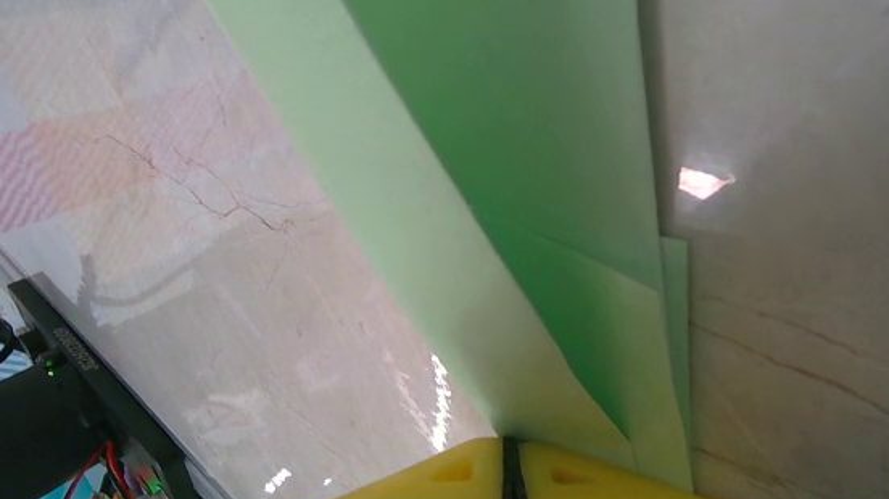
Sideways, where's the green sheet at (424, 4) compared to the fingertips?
0.010 meters to the left
